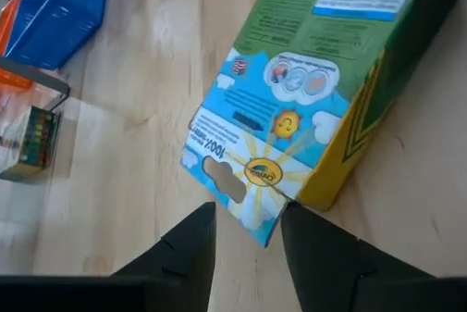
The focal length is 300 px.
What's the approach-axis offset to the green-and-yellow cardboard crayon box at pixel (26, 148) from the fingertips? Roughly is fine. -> About 22 centimeters
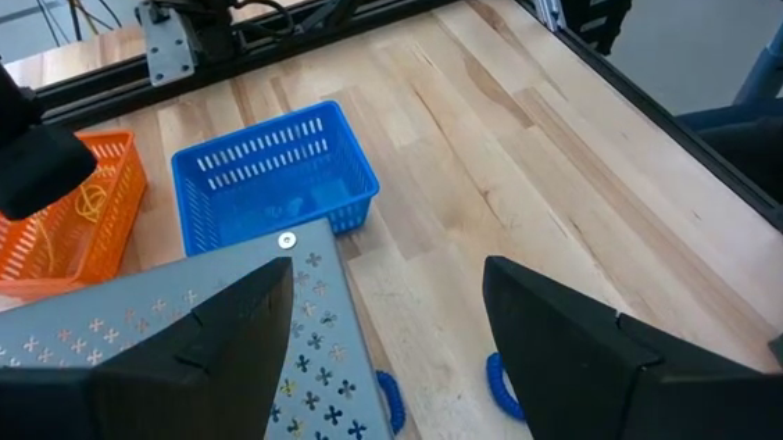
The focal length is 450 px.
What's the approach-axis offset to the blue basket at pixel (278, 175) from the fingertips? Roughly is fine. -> About 31 centimeters
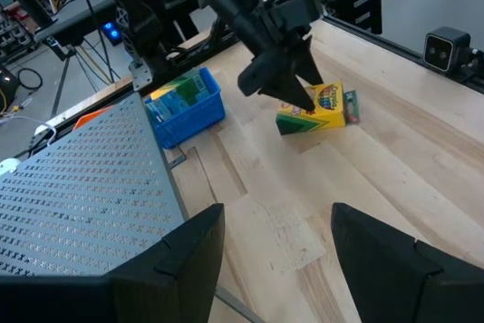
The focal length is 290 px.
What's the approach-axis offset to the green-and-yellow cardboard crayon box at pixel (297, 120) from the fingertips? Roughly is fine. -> About 32 centimeters
